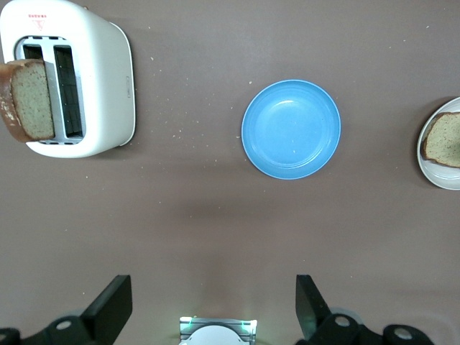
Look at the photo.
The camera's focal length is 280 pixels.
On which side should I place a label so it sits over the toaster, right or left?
left
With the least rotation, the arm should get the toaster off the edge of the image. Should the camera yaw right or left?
right
